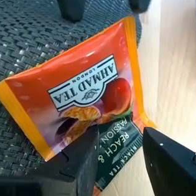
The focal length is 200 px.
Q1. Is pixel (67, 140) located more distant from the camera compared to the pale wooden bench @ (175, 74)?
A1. no

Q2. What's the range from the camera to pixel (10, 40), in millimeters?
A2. about 105 mm

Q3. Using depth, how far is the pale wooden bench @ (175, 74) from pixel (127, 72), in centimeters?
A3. about 7.2 cm

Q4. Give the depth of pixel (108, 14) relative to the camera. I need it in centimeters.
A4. about 14.4 cm

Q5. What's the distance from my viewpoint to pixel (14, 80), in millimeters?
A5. about 77 mm

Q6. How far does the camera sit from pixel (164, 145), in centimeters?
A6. about 8.0 cm

